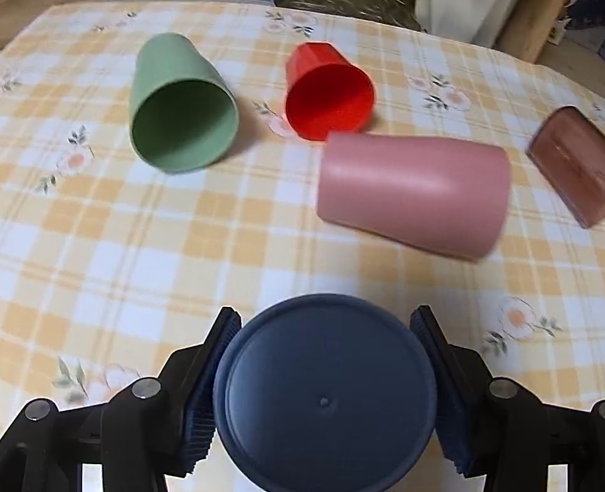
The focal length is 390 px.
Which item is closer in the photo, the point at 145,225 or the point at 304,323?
the point at 304,323

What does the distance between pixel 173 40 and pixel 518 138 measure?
321mm

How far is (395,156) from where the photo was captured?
201 millimetres

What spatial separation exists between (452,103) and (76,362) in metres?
0.369

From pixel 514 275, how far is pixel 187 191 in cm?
22.8

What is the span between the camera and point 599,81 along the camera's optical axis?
1.698 feet

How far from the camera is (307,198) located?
0.253 m

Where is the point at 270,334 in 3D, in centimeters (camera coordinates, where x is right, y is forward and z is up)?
(-0.8, 8.8, -2.0)

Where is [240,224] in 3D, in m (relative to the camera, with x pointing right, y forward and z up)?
(-0.038, 0.237, 0.013)

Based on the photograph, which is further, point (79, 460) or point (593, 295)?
point (593, 295)

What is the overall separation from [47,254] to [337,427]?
21.4 cm

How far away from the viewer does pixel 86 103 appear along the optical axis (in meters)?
0.282

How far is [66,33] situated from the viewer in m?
0.346

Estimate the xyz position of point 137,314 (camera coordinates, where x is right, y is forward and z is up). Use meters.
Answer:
(-0.091, 0.198, -0.039)

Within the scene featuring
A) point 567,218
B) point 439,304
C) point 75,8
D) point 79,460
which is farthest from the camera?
point 75,8

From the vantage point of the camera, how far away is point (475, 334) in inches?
8.40

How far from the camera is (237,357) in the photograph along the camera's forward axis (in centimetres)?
8.7

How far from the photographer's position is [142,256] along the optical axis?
0.712 feet

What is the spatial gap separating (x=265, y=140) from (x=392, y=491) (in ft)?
0.795

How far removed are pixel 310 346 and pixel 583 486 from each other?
0.230 ft

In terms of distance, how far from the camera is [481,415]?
0.072m

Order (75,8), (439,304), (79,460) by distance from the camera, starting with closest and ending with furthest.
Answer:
(79,460) < (439,304) < (75,8)

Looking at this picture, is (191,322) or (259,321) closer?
(259,321)
